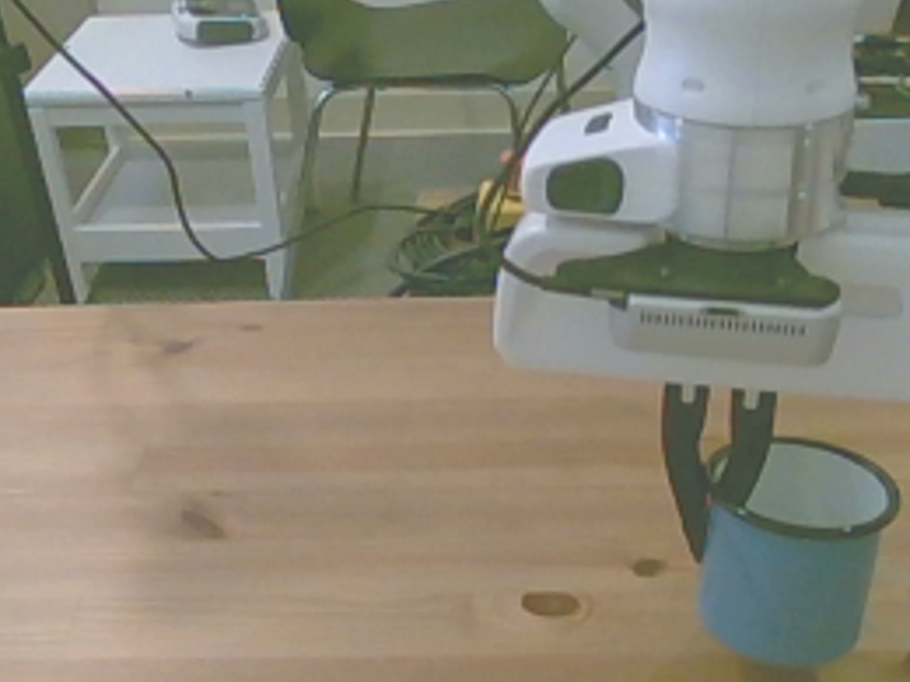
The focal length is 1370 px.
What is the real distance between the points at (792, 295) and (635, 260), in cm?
6.7
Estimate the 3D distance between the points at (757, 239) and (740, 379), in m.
0.079
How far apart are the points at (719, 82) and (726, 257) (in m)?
0.074
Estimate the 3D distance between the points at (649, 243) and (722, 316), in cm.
4.6
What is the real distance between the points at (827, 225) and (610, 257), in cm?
9.0
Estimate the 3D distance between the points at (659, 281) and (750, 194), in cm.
6.8
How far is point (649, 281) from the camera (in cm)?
57.7
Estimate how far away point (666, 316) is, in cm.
58.1
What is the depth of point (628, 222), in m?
0.547
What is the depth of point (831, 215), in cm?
54.3
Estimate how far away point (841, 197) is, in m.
0.545
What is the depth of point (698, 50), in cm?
50.7
